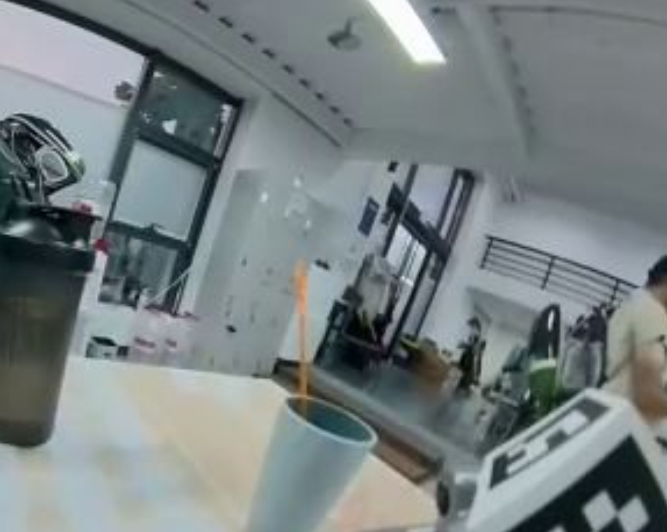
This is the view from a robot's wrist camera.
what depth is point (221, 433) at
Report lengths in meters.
0.400 meters.
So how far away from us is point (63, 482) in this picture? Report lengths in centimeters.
18.8 centimeters.
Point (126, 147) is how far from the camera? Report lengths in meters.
2.637 meters.
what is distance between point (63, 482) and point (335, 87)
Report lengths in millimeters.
3756 millimeters.
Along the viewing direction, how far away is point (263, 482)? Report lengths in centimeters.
23.8 centimeters.
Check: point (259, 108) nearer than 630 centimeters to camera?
Yep.
